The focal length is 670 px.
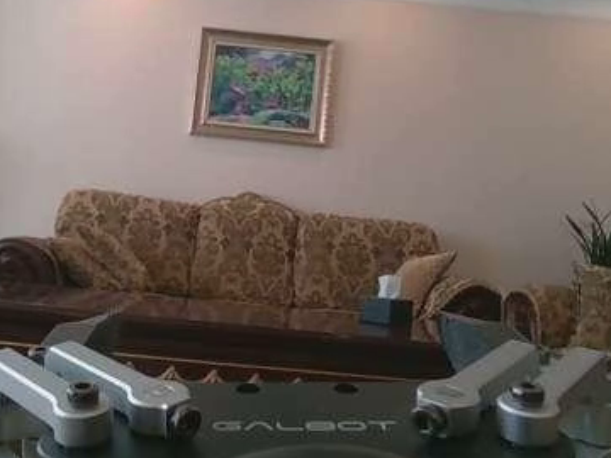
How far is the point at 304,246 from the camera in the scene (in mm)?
3523

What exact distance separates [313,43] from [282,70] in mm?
244

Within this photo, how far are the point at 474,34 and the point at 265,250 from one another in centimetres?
183.1

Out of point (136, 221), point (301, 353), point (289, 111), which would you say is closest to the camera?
point (301, 353)

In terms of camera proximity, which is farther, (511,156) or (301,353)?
(511,156)

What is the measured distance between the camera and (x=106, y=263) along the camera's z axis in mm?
2945

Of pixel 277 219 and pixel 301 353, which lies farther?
pixel 277 219

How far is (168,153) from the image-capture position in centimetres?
376.3

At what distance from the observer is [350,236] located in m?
3.538

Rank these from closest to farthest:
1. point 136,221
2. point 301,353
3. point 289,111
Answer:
point 301,353 → point 136,221 → point 289,111

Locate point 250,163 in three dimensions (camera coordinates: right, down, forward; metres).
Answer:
(-0.324, -0.378, 3.811)

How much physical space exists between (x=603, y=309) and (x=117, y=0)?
3004 mm

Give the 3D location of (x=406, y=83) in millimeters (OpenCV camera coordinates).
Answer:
(589, -859, 3925)

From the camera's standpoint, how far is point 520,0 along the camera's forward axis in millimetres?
4020

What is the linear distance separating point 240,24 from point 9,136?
4.918ft

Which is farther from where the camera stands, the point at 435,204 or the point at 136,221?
the point at 435,204

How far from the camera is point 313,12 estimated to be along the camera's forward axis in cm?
388.9

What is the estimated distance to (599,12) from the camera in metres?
4.070

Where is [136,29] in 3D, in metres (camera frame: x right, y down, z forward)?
(-0.999, -1.177, 3.771)

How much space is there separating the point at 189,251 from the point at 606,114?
101.93 inches

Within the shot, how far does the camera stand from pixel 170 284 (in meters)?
3.370

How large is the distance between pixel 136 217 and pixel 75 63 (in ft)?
3.469

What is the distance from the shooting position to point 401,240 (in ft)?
11.689
